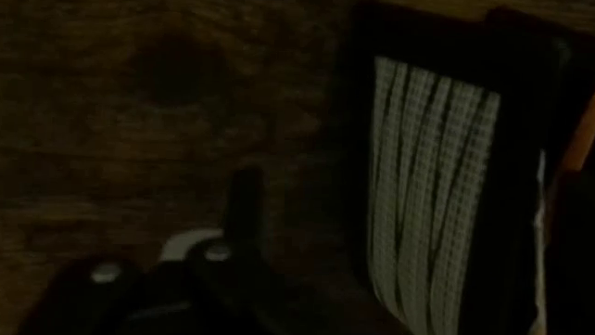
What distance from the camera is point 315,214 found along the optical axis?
10.22 inches

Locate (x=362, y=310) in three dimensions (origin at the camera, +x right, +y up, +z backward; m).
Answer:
(0.027, -0.058, -0.280)

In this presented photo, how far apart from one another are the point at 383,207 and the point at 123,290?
0.135 metres

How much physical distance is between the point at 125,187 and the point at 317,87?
3.02 inches

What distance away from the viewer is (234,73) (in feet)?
0.765

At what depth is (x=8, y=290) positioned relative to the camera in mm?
245

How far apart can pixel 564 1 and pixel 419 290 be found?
0.119m

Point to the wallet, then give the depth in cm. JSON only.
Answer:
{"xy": [432, 184], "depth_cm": 20.6}

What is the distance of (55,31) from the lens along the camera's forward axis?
21.6 centimetres

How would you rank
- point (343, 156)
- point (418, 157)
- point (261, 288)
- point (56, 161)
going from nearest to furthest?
point (261, 288) < point (418, 157) < point (56, 161) < point (343, 156)

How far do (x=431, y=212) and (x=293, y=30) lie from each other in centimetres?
7.8

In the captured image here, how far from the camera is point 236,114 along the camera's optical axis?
239mm

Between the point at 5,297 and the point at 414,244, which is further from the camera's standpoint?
the point at 5,297

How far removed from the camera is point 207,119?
9.33 inches

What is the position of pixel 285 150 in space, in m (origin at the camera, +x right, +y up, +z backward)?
(-0.004, 0.006, -0.247)

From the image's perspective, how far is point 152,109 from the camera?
0.761 feet

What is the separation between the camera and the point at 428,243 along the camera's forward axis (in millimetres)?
212

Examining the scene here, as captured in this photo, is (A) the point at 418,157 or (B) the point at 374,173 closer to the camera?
(A) the point at 418,157
